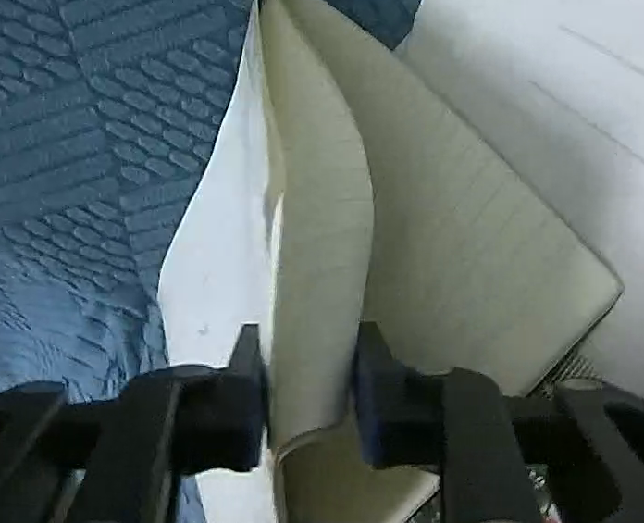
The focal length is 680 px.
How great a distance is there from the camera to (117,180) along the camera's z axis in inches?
11.41

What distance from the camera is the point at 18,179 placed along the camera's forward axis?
0.921ft

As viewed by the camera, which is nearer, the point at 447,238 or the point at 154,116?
the point at 447,238

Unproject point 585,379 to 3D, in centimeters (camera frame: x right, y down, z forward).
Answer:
(5.1, 2.4, 12.7)

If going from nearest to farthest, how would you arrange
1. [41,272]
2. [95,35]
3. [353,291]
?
[353,291]
[95,35]
[41,272]

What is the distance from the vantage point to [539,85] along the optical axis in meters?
0.155

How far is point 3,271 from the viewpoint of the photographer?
0.384 metres

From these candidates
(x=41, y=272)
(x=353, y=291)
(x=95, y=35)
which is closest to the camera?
(x=353, y=291)

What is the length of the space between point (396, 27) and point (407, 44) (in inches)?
0.83

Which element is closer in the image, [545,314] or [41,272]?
[545,314]

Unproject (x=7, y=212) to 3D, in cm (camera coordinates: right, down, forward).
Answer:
(-14.3, -2.0, 29.2)

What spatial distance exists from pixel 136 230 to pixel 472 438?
0.255 metres

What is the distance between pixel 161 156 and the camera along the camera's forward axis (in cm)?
28.5

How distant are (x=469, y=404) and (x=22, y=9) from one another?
21.8 centimetres

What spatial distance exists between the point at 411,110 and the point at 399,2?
0.254ft

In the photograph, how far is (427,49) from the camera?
19.6 centimetres

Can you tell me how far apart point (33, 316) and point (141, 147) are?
193 millimetres

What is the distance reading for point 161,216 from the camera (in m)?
0.305

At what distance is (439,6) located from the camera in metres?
0.196

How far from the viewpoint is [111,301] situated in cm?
33.8

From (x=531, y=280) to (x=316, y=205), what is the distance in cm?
4.7

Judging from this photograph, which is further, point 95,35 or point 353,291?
point 95,35

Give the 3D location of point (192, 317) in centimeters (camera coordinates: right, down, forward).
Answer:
(-5.2, 2.4, 27.8)
